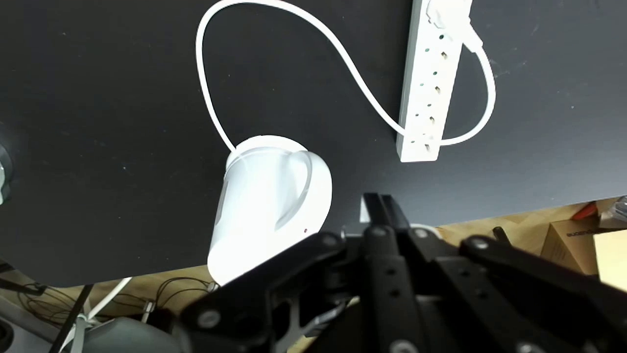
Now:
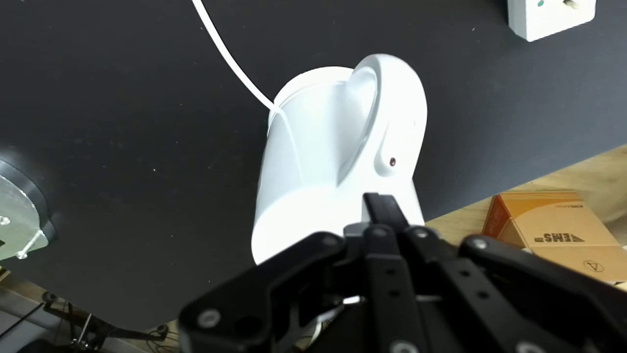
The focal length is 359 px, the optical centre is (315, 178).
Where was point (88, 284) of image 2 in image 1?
[21, 240]
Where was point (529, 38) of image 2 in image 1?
[401, 160]
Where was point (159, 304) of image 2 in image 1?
[84, 268]
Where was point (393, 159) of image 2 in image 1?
[306, 229]
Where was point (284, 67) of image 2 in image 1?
[250, 128]
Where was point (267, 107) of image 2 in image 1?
[229, 149]
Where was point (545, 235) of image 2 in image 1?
hidden
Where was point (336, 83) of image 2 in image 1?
[283, 153]
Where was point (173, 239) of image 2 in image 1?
[119, 220]
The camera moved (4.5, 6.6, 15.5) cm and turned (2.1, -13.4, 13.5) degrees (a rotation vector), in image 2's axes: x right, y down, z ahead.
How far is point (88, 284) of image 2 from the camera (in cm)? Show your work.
Match in image 1: (21, 240)
Lens distortion: small
With the camera's turn undone = (21, 240) rotated by (-2.1, 13.4, -13.5) degrees = (158, 294)
Shift in x = 158 - 88 = 70 px
Pixels from centre = 158 - 315 = -157 px
Depth = (focal length * move right - pixels from centre * move ahead) / shift = (359 * 4.5 - (-157) * 15.5) / 70 = (1615.5 - (-2433.5)) / 70 = 4049 / 70 = 57.8 cm
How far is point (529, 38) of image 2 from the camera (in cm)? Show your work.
Match in image 1: (401, 160)
Lens distortion: small
With the camera's turn undone = (401, 160) rotated by (-2.1, 13.4, -13.5) degrees = (490, 140)
Shift in y = 140 - 38 = 102 px
Pixels from centre = 140 - 178 = -38 px
Depth = (focal length * move down - pixels from centre * move ahead) / shift = (359 * 6.6 - (-38) * 15.5) / 102 = (2369.4 - (-589)) / 102 = 2958.4 / 102 = 29.0 cm
